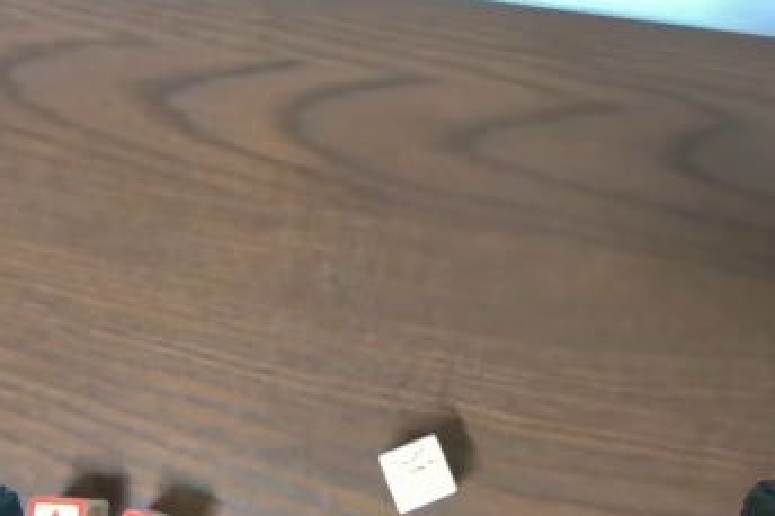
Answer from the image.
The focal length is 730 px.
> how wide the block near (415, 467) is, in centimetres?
around 3.1 centimetres
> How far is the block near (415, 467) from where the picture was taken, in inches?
around 14.3 inches
